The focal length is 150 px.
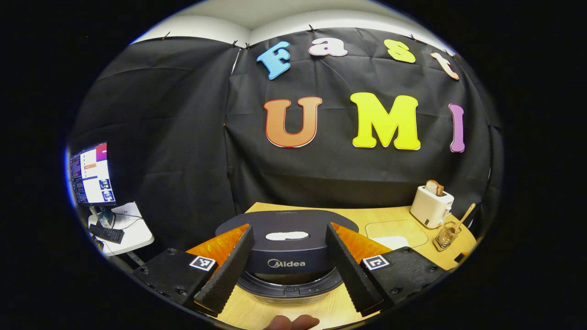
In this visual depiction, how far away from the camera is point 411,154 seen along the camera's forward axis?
494 mm

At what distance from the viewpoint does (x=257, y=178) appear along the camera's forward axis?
2.706 ft

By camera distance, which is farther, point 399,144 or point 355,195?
point 355,195

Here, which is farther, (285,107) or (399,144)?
(285,107)

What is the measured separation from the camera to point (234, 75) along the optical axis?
759 millimetres

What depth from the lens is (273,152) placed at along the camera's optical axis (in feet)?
2.41

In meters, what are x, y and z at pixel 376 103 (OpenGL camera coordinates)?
(0.376, 0.323, -0.514)

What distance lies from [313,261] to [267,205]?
2.289ft

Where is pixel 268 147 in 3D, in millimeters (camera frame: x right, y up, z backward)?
(-126, 115, -742)

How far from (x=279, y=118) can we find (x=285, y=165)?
28.5 centimetres

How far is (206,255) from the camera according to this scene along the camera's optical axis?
0.07m

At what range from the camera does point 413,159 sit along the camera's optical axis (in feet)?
1.62

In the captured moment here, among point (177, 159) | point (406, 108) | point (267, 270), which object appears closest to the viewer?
point (267, 270)

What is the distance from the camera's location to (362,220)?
54.9cm

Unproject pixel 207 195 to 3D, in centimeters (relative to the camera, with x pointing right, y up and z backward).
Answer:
(-53.1, -20.8, -78.6)

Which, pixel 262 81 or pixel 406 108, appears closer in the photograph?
pixel 406 108

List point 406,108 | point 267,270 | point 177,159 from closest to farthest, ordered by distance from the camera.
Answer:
point 267,270 < point 406,108 < point 177,159

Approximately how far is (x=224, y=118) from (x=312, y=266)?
0.94 m

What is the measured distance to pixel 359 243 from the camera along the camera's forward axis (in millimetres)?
94

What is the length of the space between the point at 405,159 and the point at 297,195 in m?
0.58

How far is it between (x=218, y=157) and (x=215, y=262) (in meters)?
0.87

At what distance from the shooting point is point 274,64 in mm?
685

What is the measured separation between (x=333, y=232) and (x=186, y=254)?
12.6 cm
